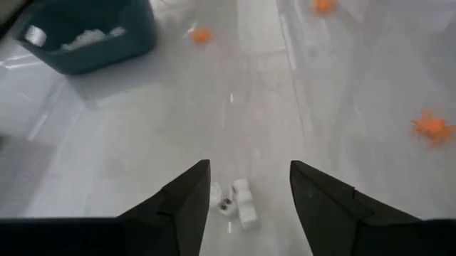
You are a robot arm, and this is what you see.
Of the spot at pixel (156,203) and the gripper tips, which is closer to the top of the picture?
the gripper tips

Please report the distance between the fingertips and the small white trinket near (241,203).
5.5 cm

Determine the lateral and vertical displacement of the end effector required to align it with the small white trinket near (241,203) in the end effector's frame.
left by 0.3 cm, down by 4.4 cm

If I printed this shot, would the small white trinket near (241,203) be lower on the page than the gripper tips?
yes

